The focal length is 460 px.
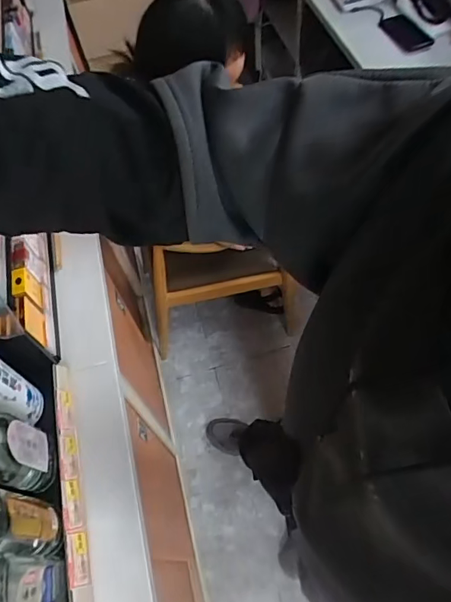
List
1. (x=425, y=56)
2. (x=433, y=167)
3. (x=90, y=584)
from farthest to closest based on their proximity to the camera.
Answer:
(x=425, y=56), (x=90, y=584), (x=433, y=167)

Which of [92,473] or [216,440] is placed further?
[216,440]

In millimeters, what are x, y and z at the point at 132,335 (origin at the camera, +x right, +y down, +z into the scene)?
(-310, 116, 1530)

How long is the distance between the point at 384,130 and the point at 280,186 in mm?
68

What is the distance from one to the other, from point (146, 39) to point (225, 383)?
44.64 inches

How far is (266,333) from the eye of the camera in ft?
5.731

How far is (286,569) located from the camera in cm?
135.4

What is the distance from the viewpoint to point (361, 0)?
1332 mm

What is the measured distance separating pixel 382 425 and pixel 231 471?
1335 millimetres

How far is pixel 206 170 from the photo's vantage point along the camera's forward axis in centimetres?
30.1

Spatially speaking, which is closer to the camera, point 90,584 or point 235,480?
point 90,584

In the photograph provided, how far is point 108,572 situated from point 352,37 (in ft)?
4.641

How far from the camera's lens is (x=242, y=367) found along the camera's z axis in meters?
1.679

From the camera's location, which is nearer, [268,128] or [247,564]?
[268,128]

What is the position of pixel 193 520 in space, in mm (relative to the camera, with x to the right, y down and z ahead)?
(-100, 678, 1415)

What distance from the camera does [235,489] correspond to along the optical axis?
1.480 meters

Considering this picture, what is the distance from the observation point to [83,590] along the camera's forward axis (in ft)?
2.071

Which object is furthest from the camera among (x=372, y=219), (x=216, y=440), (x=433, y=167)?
(x=216, y=440)

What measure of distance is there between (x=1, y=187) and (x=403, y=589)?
1.071 ft

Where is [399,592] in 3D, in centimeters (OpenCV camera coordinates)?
(10.3, 17.3, 27.1)

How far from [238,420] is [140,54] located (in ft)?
3.706

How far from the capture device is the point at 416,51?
3.883 ft

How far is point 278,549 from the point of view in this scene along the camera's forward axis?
138.5 cm
